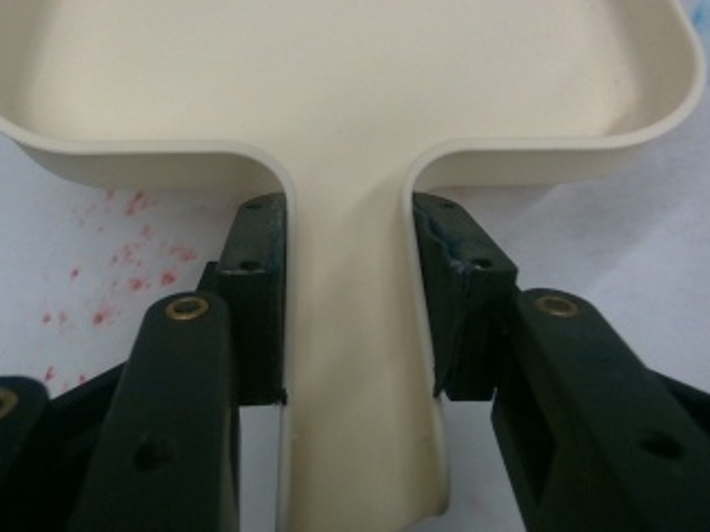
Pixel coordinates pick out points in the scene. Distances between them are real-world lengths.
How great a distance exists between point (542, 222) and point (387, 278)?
2.52 inches

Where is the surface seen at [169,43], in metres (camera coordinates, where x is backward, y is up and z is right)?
(-0.128, 0.061, -0.051)

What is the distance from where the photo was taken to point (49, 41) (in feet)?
0.408

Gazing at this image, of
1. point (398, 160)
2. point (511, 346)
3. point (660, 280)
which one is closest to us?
point (511, 346)

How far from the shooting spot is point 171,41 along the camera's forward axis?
12.8 centimetres

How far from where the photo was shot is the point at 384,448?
0.317 feet

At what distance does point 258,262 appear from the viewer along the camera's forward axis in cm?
7.4

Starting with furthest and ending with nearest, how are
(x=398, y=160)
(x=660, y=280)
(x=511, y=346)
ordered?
(x=660, y=280)
(x=398, y=160)
(x=511, y=346)

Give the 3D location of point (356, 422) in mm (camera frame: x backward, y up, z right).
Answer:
(-97, -32, 0)

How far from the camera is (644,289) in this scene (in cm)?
14.1

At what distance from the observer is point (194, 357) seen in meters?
0.060

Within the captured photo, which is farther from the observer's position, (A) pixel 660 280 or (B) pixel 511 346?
(A) pixel 660 280

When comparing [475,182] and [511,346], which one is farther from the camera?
[475,182]

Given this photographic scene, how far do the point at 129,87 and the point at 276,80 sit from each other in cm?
3.9

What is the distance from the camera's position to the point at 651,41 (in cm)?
12.6

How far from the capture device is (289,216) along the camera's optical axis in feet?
0.312

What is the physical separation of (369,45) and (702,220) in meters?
0.107

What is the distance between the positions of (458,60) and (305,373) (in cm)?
9.1

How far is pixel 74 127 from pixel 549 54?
0.127m

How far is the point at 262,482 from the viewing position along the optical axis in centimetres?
12.9

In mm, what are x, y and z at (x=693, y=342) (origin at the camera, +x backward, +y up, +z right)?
(-137, -21, 92)

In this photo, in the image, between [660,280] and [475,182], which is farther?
[660,280]

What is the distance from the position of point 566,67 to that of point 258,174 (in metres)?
0.088
